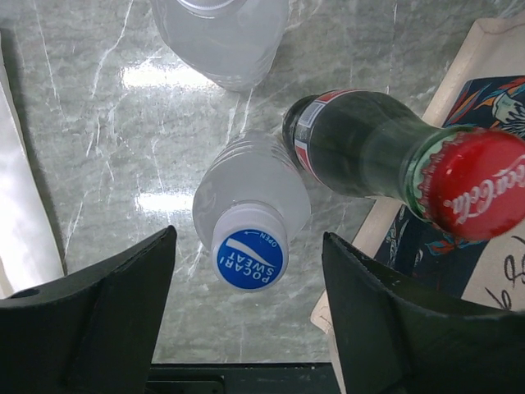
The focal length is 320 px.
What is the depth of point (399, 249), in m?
0.262
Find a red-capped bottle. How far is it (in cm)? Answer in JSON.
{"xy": [458, 176], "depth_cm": 7.3}
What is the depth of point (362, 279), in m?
0.089
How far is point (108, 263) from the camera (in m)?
0.100
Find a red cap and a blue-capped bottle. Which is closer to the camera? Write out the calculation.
Red cap: at (472, 186), depth ≈ 7.3 cm
Blue-capped bottle: at (250, 203), depth ≈ 13.4 cm
Comparison: 7.3 < 13.4
Closer to the camera: red cap
